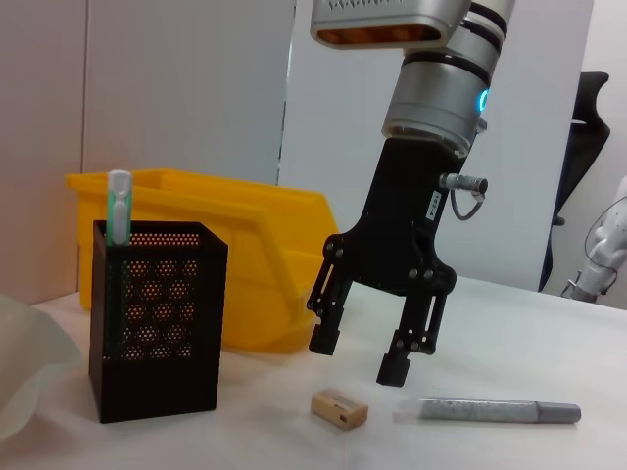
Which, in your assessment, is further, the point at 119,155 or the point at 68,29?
the point at 119,155

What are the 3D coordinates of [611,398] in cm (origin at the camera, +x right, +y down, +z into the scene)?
(24.0, 12.6, 47.4)

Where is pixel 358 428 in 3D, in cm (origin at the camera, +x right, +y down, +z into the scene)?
(3.3, 12.3, 38.5)

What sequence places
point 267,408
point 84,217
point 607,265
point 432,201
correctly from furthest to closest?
point 607,265
point 84,217
point 267,408
point 432,201

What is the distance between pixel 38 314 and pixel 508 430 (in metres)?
0.314

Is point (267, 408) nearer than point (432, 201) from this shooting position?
No

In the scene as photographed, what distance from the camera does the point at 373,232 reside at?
353mm

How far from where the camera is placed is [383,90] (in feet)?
2.792

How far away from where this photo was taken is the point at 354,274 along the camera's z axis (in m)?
0.360

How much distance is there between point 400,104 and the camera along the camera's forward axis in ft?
1.131

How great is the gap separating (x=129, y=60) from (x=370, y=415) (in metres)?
0.412

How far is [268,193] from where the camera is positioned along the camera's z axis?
22.79 inches

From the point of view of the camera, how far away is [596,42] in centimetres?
225.6

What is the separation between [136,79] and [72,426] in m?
0.371

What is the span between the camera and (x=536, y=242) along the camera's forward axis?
32.15 inches

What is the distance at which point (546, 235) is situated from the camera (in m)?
0.812

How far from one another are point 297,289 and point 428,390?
0.125m

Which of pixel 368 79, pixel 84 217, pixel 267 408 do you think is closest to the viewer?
pixel 267 408

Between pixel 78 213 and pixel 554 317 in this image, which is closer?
pixel 78 213

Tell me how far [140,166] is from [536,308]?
47.5cm

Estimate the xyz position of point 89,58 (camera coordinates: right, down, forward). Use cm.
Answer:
(-19.7, -16.3, 54.5)

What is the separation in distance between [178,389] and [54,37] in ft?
1.061

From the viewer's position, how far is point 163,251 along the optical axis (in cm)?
34.7
